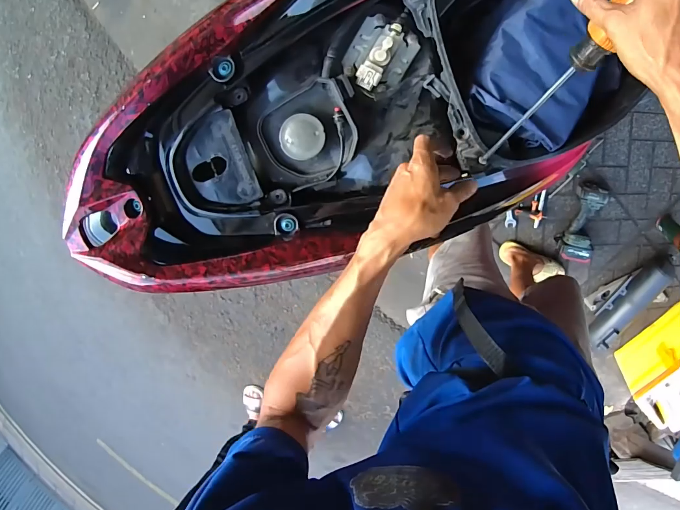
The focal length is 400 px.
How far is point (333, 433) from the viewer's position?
1.964 metres

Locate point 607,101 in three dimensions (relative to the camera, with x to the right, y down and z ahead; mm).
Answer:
(388, -223, 462)

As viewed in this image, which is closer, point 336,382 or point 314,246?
point 336,382

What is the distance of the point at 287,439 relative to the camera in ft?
1.130

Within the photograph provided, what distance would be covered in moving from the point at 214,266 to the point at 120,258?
0.130 m

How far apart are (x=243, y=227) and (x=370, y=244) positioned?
19.6 cm

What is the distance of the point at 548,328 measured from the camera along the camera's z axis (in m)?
0.476

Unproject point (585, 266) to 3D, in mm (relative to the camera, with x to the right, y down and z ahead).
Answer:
(859, 61, 1233)

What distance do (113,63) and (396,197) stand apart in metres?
1.787

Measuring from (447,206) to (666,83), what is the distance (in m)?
0.233

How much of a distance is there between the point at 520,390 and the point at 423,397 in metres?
0.108

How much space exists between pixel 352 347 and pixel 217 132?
300 mm

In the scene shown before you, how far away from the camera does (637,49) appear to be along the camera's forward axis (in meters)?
0.189

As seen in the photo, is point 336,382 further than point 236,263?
No

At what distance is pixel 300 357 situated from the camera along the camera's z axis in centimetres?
40.0

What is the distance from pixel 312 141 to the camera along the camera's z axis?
0.467 meters

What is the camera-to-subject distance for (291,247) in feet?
1.558

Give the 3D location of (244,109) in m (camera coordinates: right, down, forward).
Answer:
(-0.126, -0.177, 0.476)

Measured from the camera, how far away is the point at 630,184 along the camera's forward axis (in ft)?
3.418

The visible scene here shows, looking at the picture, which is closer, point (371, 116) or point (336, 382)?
point (336, 382)

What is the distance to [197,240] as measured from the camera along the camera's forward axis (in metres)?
0.506
